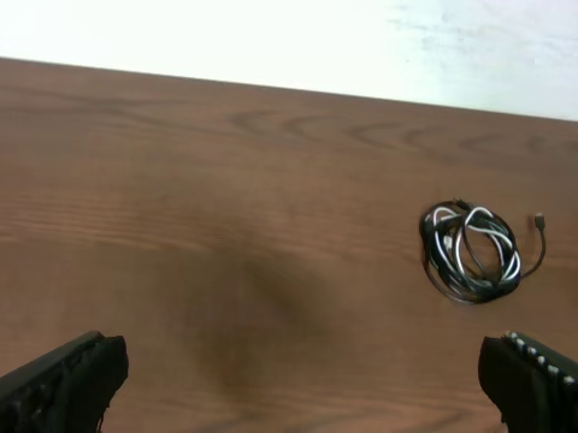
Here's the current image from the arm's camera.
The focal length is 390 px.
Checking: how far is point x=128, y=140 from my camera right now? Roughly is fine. 23 in
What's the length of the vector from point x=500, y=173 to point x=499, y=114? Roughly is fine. 7 in
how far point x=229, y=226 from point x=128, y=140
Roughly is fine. 8 in
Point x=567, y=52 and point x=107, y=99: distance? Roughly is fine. 30 in
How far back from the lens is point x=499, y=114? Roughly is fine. 29 in
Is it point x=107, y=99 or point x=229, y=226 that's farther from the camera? Point x=107, y=99
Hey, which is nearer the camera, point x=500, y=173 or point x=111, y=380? Point x=111, y=380
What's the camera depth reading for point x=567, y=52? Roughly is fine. 25 in
